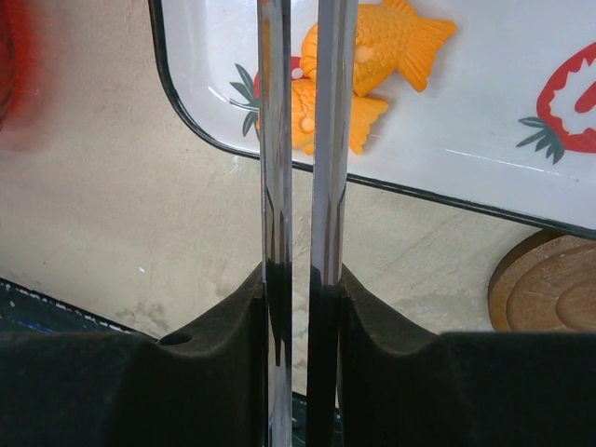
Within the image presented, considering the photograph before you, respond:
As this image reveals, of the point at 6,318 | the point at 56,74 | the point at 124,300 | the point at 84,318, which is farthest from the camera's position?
the point at 6,318

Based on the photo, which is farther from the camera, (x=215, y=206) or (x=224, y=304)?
(x=215, y=206)

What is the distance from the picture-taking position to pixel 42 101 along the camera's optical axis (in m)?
0.249

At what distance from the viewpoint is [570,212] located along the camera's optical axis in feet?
0.548

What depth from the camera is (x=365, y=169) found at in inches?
7.36

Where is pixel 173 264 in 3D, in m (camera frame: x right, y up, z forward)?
(-0.107, -0.029, 0.301)

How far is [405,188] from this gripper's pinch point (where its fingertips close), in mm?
70

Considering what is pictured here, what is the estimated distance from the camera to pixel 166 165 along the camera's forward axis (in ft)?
0.805

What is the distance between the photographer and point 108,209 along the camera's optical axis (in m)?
0.290

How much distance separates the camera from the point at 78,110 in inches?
9.57

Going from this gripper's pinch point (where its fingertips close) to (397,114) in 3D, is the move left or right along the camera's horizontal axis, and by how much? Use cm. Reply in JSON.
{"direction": "right", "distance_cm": 4.6}

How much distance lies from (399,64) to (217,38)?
9.4 centimetres

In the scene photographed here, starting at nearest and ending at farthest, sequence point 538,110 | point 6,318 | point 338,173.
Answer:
point 338,173, point 538,110, point 6,318

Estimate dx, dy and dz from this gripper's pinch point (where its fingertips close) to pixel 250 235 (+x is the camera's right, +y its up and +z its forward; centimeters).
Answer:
(-3.7, 1.1, 10.7)

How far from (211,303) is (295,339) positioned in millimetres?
78

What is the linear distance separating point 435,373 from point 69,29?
26.6 centimetres

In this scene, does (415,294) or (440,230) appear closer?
(440,230)

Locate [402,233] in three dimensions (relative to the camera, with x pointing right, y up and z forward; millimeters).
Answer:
(59, -3, 217)

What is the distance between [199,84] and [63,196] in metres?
0.183

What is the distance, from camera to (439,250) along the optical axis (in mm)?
215

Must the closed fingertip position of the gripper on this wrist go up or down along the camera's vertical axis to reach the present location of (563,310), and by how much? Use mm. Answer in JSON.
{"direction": "down", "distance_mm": 30}

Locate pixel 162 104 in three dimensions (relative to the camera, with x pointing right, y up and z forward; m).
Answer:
(-0.086, 0.075, 0.220)

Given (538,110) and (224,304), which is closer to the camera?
(224,304)

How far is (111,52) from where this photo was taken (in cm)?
21.2

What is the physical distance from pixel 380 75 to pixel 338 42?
0.240 ft

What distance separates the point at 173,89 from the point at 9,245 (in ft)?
0.996

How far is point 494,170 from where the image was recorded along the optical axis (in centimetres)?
17.5
